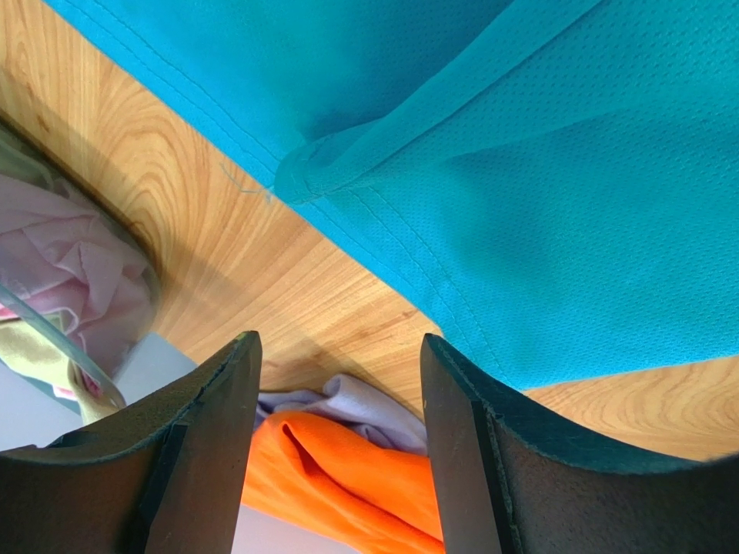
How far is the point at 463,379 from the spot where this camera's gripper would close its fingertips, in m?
0.054

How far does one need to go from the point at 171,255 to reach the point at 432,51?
21.0 centimetres

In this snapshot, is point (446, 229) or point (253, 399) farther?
point (446, 229)

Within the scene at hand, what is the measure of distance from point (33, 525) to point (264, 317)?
243mm

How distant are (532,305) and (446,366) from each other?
2.66 inches

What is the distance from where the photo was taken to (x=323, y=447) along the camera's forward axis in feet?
0.861

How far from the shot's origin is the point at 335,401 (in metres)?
0.266

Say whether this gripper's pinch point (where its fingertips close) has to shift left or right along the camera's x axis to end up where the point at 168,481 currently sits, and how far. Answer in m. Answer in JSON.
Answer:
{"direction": "left", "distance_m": 0.019}

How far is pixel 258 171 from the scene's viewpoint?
188 mm

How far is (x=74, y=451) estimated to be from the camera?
0.195ft

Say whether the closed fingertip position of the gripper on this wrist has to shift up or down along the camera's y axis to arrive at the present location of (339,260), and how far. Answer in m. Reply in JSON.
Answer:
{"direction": "up", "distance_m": 0.027}

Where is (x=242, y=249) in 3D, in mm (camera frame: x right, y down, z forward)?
(-62, -13, 241)

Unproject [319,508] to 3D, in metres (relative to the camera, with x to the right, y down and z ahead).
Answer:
(-0.034, 0.155, 0.330)

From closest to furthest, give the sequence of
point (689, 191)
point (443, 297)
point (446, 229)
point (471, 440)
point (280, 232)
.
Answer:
point (471, 440) < point (689, 191) < point (446, 229) < point (443, 297) < point (280, 232)

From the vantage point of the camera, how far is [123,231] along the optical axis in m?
0.278

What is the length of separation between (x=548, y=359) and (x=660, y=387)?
39 mm

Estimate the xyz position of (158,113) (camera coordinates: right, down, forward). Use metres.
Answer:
(-0.084, -0.065, 0.194)

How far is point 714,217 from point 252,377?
12.1 cm

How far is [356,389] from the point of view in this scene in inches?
10.66

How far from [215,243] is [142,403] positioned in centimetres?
17.0

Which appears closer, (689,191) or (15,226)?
(689,191)

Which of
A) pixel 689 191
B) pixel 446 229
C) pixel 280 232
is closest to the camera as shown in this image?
pixel 689 191

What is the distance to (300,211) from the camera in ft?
0.594

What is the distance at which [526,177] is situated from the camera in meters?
0.135

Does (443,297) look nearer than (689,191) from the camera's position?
No

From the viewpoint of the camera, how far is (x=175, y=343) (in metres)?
0.404

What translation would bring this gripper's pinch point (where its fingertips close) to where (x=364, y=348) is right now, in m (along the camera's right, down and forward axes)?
(0.006, 0.016, 0.107)
